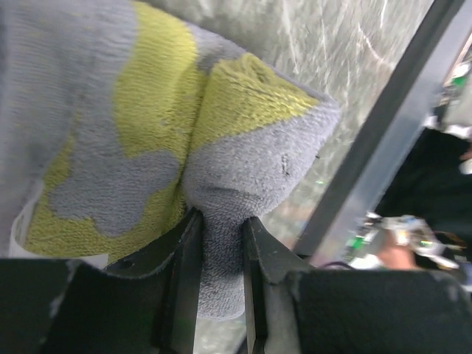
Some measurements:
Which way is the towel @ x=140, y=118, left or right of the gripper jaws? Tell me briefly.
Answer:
In the photo, the towel @ x=140, y=118 is found to the left of the gripper.
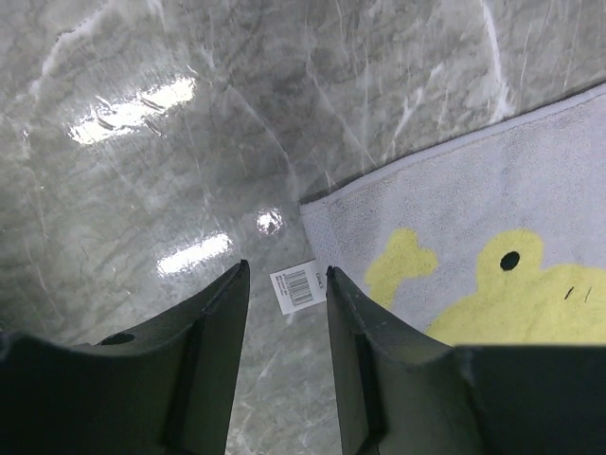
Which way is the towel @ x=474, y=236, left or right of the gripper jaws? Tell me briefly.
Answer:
In the photo, the towel @ x=474, y=236 is found to the right of the gripper.
